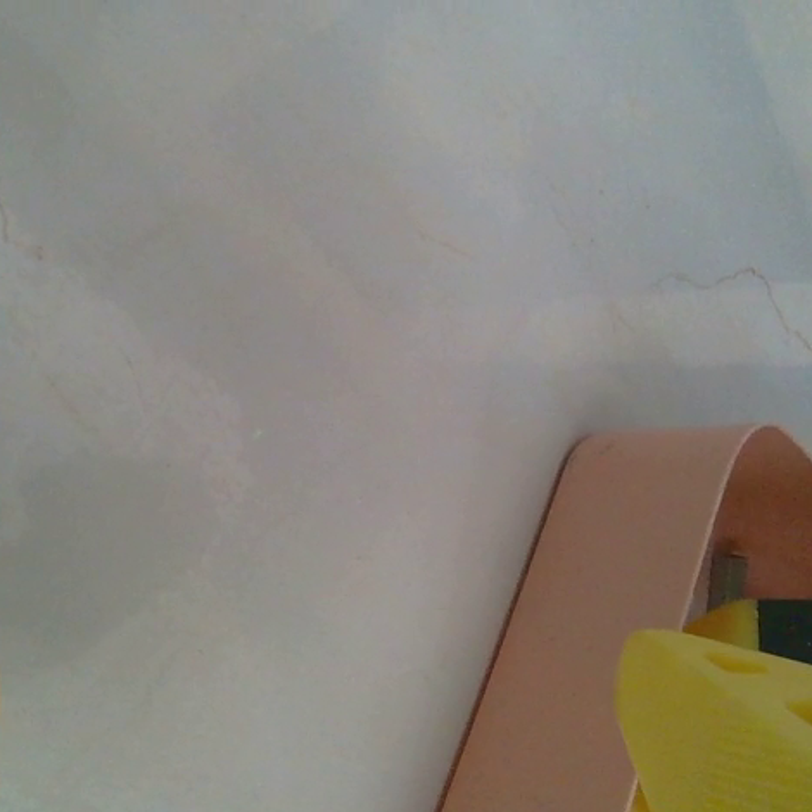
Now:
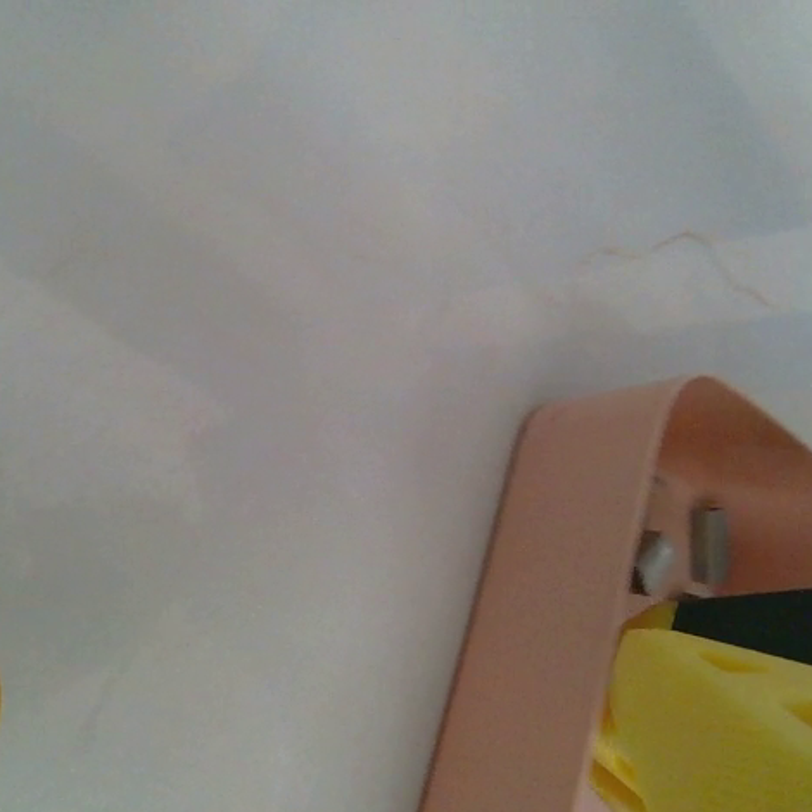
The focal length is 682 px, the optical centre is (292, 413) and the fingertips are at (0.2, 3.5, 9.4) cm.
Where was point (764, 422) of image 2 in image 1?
out of view
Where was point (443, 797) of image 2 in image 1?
[463, 805]
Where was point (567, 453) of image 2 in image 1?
[622, 483]
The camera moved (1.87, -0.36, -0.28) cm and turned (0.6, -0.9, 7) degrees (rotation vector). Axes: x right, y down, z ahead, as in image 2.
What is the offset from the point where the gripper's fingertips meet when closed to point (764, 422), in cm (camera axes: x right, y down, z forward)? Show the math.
In image 1: out of view, so can't triangulate
Depth ≈ 18.8 cm
Right of the camera ≈ 13.2 cm
Down from the camera ≈ 0.2 cm
Offset = (right, down, depth) - fingertips = (13.2, 0.2, 18.8) - (0.2, 3.5, 9.4) = (13.0, -3.3, 9.4) cm
Between the fingers? no
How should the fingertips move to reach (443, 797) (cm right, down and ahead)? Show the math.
In image 1: (463, 805)
Lens distortion: small
Without the rotation = (463, 805) rotated by (-0.6, 0.9, -7) degrees = (523, 792)
Shift in x = 523 - 443 = 80 px
Pixels from centre = 523 - 292 = 231 px
Depth = (focal length · move right - pixels from centre · move ahead) / shift = (682 · 1.87 - 231 · (-0.28)) / 80 = (1275.34 - (-64.68)) / 80 = 1340.02 / 80 = 16.8 cm
Right of the camera = (x - centre x) · depth / focal length = (443 - 292) · 16.8 / 682 = 3.7 cm
Down from the camera = (y - centre y) · depth / focal length = (797 - 413) · 16.8 / 682 = 9.5 cm
Offset = (right, down, depth) - fingertips = (3.7, 9.5, 16.8) - (0.2, 3.5, 9.4) = (3.5, 6.0, 7.4) cm
Between the fingers? no
